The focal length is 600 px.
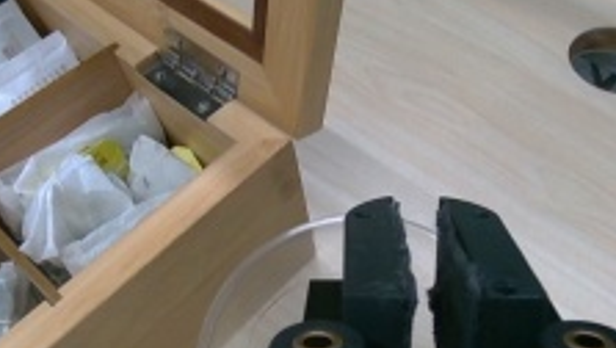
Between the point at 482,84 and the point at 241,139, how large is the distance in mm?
156

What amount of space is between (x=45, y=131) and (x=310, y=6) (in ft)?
0.36

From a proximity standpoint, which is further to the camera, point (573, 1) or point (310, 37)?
point (573, 1)

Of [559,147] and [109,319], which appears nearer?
[109,319]

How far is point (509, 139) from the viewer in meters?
0.28

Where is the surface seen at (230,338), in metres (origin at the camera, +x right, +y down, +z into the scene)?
(-0.029, 0.063, 0.230)

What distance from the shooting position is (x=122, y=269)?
0.17 metres

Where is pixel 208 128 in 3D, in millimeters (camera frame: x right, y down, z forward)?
(-32, -15, 201)

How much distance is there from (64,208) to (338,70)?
16.7 centimetres

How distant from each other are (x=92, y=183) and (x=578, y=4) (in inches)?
10.80

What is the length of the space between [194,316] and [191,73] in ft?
0.27

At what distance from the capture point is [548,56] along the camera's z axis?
0.30m

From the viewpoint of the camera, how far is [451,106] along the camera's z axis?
0.29 metres

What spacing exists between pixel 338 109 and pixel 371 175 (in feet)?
0.14

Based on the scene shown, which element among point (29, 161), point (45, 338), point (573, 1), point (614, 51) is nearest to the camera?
point (45, 338)

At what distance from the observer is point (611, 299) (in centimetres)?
22.2

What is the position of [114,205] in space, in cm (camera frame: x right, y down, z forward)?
(-6.1, 1.0, 19.6)

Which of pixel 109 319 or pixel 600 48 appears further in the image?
pixel 600 48

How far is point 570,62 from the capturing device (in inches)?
11.90

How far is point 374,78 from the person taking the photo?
1.008 ft

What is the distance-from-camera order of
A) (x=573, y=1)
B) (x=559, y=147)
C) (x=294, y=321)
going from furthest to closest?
(x=573, y=1)
(x=559, y=147)
(x=294, y=321)

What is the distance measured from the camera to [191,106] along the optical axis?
20.6cm

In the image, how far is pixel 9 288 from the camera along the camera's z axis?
183 mm
